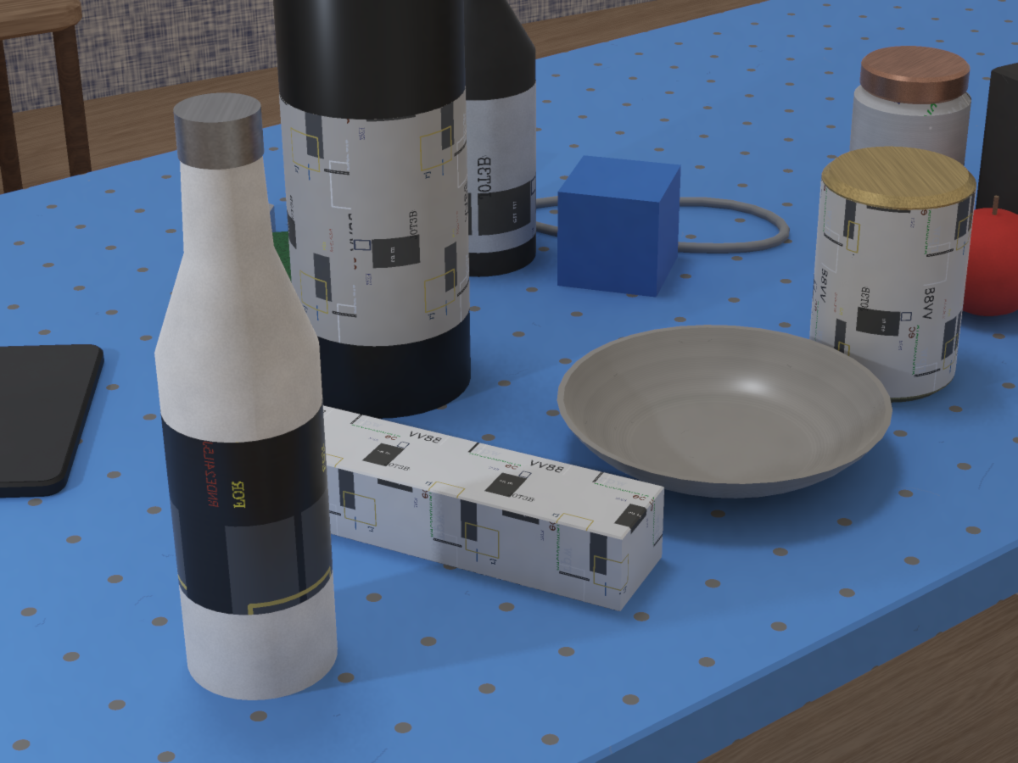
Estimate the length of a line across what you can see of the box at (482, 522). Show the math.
True size ≈ 5.7 cm
Edge pixels: (471, 570), (500, 447)
Size in pixels = √((500 − 471)² + (570 − 447)²) = 126 px
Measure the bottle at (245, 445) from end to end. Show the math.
True size ≈ 23.5 cm
Edge pixels: (211, 93), (271, 698)
Size in pixels = √((271 − 211)² + (698 − 93)²) = 608 px
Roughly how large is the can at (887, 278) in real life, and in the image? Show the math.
True size ≈ 11.5 cm
Edge pixels: (876, 376), (902, 146)
Size in pixels = √((902 − 876)² + (376 − 146)²) = 231 px
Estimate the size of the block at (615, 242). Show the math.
True size ≈ 7.7 cm
Edge pixels: (611, 291), (623, 159)
Size in pixels = √((623 − 611)² + (291 − 159)²) = 133 px
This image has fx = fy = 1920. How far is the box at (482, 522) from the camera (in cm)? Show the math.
Depth = focal length × true size / size in pixels = 1920 × 5.7 / 126 = 86.9 cm
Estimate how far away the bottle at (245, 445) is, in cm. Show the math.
Depth = focal length × true size / size in pixels = 1920 × 23.5 / 608 = 74.2 cm
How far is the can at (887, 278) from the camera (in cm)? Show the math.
Depth = focal length × true size / size in pixels = 1920 × 11.5 / 231 = 95.6 cm
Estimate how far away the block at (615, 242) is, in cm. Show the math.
Depth = focal length × true size / size in pixels = 1920 × 7.7 / 133 = 111.2 cm
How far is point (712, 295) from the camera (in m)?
1.063
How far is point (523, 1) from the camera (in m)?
3.780
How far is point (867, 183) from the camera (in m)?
0.916
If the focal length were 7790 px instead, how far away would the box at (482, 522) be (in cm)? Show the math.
Depth = focal length × true size / size in pixels = 7790 × 5.7 / 126 = 352.4 cm
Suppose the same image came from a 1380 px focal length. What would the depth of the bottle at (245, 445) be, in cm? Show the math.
Depth = focal length × true size / size in pixels = 1380 × 23.5 / 608 = 53.3 cm
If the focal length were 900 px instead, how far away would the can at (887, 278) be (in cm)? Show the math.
Depth = focal length × true size / size in pixels = 900 × 11.5 / 231 = 44.8 cm
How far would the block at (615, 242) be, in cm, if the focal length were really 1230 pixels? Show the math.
Depth = focal length × true size / size in pixels = 1230 × 7.7 / 133 = 71.2 cm
